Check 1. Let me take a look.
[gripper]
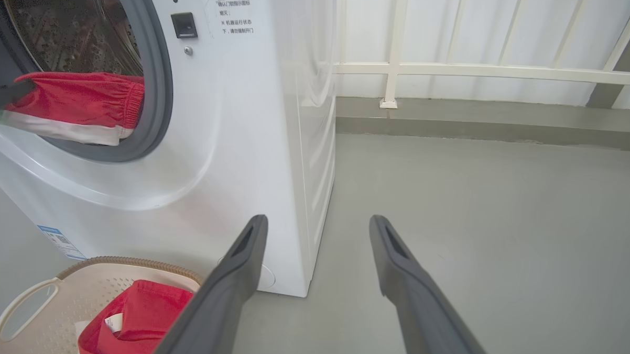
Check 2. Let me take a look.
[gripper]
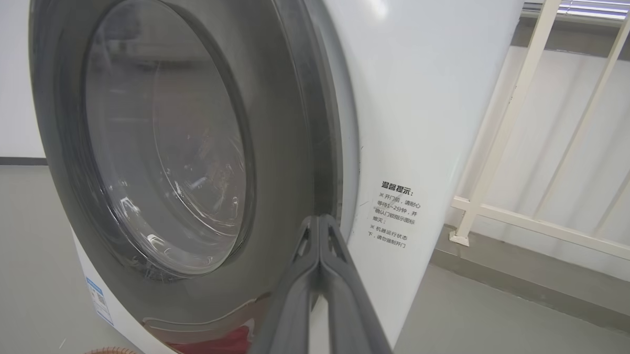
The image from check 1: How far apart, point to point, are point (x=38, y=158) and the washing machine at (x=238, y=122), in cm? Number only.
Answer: 40.3
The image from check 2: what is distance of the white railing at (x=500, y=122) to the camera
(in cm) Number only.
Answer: 94.4
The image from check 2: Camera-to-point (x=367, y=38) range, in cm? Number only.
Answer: 17.5
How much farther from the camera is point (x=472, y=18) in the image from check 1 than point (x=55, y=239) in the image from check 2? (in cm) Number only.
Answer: 21.3
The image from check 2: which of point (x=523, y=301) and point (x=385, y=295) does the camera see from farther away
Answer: point (x=523, y=301)
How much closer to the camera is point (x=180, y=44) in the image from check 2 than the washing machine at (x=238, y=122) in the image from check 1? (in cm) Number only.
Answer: 4.1
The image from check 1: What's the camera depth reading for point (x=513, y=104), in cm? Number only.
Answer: 112.7
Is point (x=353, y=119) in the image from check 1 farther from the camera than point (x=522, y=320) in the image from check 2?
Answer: yes
